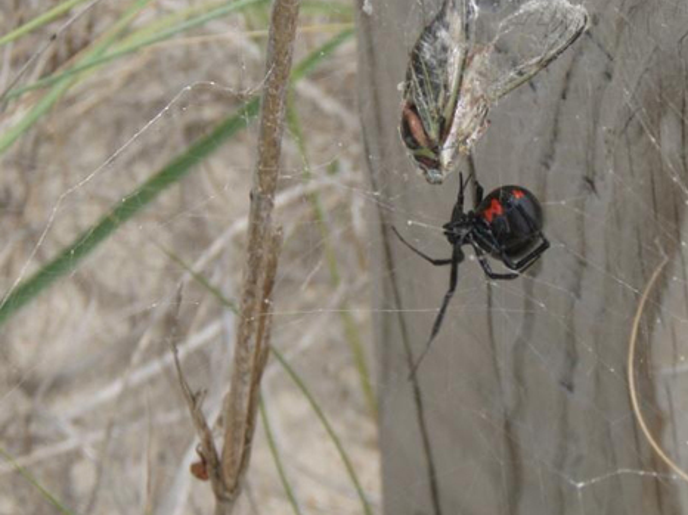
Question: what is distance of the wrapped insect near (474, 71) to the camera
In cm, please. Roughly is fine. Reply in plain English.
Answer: Along the camera's viewing axis, the wrapped insect near (474, 71) is 22 centimeters out.

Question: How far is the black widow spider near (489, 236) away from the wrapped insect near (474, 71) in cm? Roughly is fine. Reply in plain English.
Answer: Between the black widow spider near (489, 236) and the wrapped insect near (474, 71), the distance is 3 centimeters.

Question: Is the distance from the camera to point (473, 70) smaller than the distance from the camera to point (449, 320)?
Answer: yes

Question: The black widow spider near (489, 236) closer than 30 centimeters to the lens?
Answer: yes

